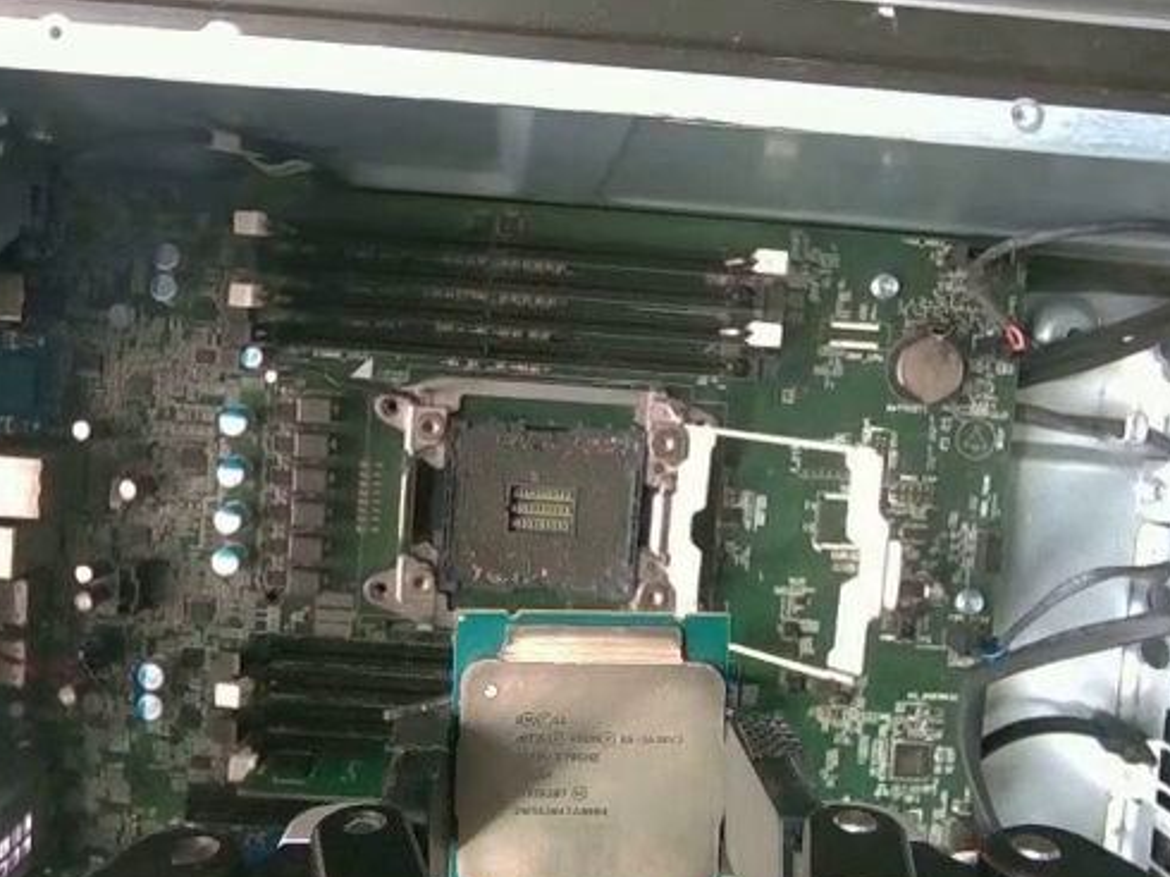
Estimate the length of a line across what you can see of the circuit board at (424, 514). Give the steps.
Physical size ≈ 28.7 cm
Edge pixels: (63, 514), (999, 514)
Apparent size = 999 − 63 = 936 px
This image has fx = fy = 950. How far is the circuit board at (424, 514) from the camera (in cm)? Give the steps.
Distance = focal length × physical size / apparent size = 950 × 28.7 / 936 = 29.1 cm
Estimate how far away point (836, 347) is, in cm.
29.0
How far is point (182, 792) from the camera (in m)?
0.29
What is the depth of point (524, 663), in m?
0.15
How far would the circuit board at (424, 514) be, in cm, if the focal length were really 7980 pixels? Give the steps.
Distance = focal length × physical size / apparent size = 7980 × 28.7 / 936 = 244.7 cm
